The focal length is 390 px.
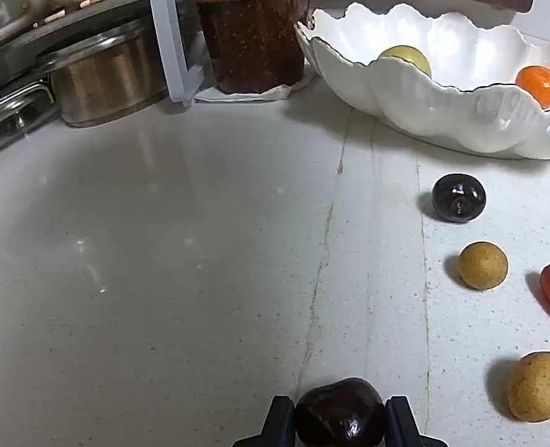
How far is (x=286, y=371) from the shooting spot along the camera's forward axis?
137 mm

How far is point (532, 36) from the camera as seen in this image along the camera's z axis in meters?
0.352

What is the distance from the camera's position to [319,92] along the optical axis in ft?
1.106

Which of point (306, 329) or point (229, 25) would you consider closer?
point (306, 329)

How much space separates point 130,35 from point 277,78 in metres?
0.146

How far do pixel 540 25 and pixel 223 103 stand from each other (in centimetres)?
37.7

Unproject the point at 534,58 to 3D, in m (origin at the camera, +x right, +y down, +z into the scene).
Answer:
(0.259, -0.196, 0.318)

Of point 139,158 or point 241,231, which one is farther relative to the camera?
point 139,158

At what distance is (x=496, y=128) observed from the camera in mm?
188

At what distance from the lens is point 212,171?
0.822 feet

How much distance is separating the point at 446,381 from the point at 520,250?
0.302 feet

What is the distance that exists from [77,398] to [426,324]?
15.3 cm

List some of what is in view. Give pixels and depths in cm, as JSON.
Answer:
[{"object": "bench", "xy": [125, 272], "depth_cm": 19.0}, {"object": "white scalloped bowl", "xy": [467, 118], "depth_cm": 19.2}]

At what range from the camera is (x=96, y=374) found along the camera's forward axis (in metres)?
0.146

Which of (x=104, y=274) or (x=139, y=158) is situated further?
(x=139, y=158)

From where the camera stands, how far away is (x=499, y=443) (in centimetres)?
10.1

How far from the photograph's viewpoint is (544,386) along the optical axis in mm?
95

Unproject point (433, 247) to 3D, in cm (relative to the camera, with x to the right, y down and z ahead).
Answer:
(7.7, 1.0, 17.7)
